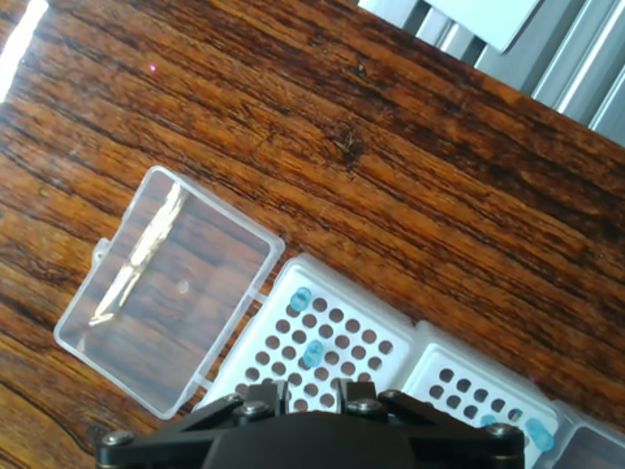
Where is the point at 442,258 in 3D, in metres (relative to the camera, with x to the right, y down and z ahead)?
(0.081, 0.015, 0.365)

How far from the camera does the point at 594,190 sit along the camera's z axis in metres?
0.35

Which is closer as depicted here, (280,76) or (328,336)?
(328,336)

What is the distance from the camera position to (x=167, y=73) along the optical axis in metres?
0.36

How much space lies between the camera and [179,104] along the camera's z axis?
0.37 meters

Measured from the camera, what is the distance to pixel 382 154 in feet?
1.18

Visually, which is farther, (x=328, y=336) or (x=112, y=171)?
(x=112, y=171)

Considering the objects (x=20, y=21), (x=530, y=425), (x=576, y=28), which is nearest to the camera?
(x=530, y=425)

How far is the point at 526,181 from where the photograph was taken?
0.36 m

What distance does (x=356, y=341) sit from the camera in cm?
31.6

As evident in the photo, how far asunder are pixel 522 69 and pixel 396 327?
0.17 meters

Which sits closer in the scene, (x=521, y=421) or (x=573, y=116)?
(x=521, y=421)

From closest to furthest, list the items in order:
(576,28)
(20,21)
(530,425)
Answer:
(530,425)
(576,28)
(20,21)

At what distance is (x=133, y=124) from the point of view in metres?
0.37

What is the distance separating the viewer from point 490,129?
1.162 ft

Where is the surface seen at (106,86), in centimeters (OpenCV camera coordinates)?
(-12.8, -9.2, 36.9)

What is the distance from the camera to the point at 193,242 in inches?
14.64

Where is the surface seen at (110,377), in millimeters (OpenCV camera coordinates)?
(-121, 85, 357)

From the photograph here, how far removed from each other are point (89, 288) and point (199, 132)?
12.0 centimetres

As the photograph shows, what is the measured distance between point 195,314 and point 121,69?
0.16m

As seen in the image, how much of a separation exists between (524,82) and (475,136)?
0.04 meters

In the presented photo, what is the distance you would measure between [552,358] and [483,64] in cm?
18.6

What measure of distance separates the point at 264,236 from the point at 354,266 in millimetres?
62
